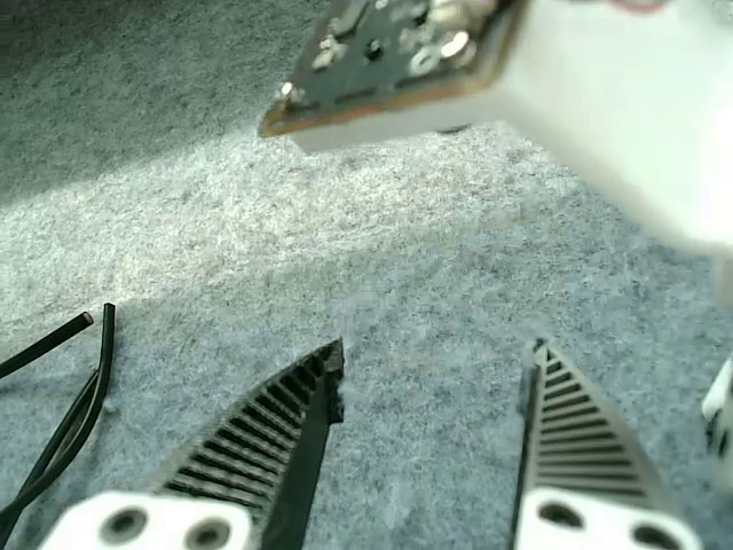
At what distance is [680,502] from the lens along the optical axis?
0.143m

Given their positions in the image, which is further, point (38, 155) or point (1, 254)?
point (38, 155)

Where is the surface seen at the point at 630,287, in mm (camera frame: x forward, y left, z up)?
(172, -87, -4)

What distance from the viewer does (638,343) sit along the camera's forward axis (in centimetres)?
16.4

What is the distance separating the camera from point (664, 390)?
15.6 centimetres

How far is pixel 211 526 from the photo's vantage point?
0.240 feet

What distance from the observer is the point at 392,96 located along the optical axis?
2.49 inches

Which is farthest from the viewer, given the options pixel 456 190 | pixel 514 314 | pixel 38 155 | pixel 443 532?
pixel 38 155

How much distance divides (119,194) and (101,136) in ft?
0.140

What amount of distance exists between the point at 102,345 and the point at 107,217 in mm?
66

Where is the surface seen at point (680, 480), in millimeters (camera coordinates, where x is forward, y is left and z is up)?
(145, -88, -57)

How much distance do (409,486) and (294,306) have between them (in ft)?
0.246

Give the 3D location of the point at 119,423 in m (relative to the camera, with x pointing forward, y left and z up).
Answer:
(0.188, 0.090, -0.053)

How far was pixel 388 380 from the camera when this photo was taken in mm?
174

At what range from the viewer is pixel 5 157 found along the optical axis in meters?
0.269

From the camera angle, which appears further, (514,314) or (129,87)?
(129,87)

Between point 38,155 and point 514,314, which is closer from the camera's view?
point 514,314

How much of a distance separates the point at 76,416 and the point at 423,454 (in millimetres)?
128

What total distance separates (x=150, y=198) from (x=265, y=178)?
2.17 inches

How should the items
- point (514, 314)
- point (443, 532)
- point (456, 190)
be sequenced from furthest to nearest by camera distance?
point (456, 190)
point (514, 314)
point (443, 532)

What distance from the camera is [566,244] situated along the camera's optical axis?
18.3cm

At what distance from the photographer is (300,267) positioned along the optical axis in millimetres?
201

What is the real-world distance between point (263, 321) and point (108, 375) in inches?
2.44
